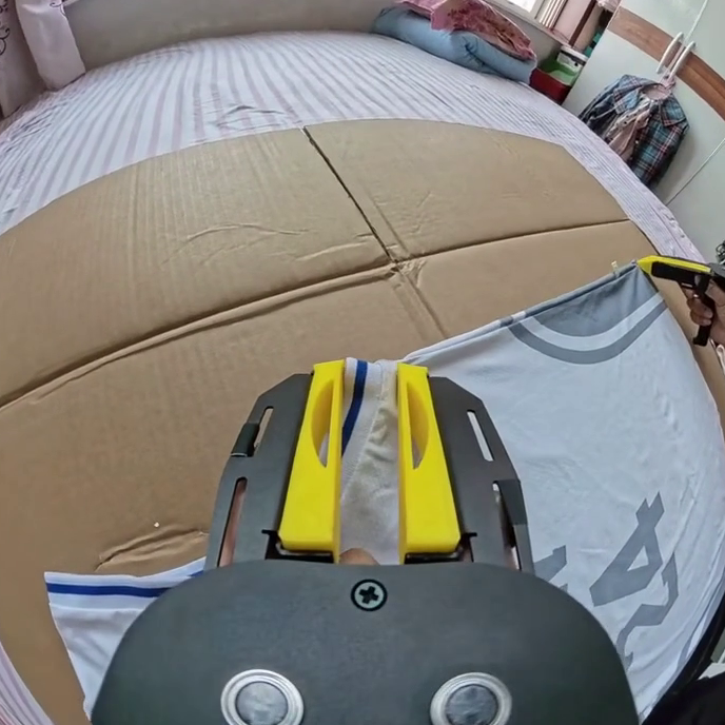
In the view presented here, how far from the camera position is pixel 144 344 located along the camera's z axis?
0.275 m

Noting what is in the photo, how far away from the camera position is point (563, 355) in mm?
373

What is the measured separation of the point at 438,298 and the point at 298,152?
365mm

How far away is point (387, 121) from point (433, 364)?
590 mm

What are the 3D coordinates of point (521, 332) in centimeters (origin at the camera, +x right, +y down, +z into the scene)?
(21.5, -4.1, 36.9)

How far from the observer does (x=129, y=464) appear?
0.748 ft

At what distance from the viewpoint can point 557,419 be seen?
0.330 meters

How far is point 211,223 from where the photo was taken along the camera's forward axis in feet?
1.143

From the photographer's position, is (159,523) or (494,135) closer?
(159,523)

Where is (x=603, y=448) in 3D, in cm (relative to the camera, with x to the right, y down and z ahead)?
(34.1, 12.0, 32.8)

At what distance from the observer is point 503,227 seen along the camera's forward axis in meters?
0.463

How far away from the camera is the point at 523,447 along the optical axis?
12.11 inches

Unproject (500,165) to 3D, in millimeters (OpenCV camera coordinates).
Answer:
(322, -458, 562)

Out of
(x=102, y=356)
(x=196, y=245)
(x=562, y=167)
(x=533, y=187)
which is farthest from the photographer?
(x=562, y=167)

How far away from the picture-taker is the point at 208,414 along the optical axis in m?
0.265

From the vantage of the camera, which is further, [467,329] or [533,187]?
[533,187]

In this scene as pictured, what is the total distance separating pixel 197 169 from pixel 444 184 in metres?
0.433

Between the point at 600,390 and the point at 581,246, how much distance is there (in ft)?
1.121

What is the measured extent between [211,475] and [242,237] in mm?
288

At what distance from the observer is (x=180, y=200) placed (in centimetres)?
35.6

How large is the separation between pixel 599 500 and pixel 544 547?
0.116 meters

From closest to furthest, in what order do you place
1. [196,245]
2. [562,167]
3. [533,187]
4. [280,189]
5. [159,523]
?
[159,523] < [196,245] < [280,189] < [533,187] < [562,167]

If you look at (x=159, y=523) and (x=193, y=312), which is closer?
(x=159, y=523)
